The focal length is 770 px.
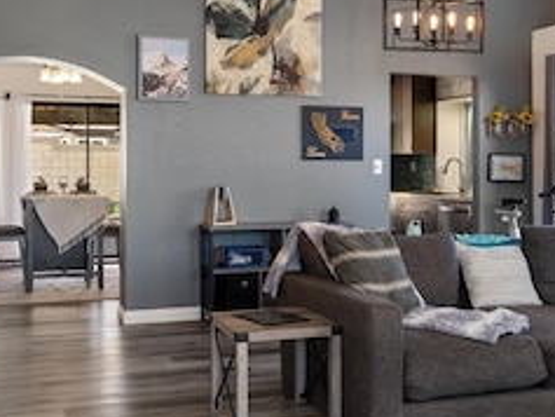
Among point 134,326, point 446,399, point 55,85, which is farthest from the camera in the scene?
point 55,85

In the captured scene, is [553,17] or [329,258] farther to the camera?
[553,17]

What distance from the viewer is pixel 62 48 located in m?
6.04

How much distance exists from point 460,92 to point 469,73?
1844 millimetres

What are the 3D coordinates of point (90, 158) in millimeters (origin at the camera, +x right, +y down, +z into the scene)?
(-2593, -709, 10604)

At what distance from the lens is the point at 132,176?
20.5ft

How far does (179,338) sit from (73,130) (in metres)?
5.56

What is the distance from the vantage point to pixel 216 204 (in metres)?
6.32

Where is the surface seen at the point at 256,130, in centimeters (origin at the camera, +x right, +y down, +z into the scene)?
(-18, -68, 656)

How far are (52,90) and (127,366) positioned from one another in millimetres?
6124

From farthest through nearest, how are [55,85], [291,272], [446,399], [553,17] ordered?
[55,85] → [553,17] → [291,272] → [446,399]

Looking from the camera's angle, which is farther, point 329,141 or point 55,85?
point 55,85

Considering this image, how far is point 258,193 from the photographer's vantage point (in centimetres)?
659

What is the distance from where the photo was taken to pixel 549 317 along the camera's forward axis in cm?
375

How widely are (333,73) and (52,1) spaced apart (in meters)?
2.44

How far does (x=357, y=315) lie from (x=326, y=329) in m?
0.18

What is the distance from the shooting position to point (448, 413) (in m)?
3.18

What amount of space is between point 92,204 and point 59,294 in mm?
917

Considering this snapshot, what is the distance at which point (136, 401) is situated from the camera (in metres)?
4.16

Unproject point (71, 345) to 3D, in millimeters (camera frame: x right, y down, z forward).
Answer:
(-1447, 950, 5458)

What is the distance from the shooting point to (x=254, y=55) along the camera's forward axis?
6.50 m

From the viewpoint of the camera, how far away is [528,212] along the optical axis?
7.39m

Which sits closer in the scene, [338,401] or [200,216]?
[338,401]
